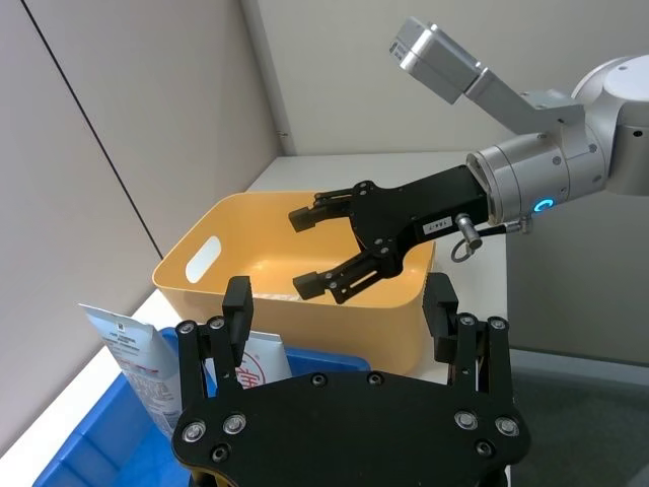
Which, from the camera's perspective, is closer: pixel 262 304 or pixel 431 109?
pixel 262 304

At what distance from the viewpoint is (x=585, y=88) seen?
28.0 cm

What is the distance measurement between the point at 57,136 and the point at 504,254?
59.2cm

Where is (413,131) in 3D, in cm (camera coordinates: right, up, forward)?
(19.6, 24.6, 87.2)

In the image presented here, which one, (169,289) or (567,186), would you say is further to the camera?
(169,289)

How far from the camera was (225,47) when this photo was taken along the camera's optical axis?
76.9cm

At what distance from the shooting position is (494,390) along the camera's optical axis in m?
0.13

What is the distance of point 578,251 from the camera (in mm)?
918

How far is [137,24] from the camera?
564 mm

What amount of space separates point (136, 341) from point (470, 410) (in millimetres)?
261

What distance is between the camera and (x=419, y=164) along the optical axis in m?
0.84

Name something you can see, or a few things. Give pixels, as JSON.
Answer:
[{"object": "yellow bin", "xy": [204, 255]}]

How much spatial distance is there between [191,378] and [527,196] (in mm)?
235

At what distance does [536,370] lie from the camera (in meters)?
1.19

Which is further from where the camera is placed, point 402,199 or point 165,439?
point 165,439

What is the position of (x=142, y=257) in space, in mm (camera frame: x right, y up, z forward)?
(-276, -21, 606)

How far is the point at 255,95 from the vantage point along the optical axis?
889mm

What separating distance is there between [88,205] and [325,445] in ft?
1.70
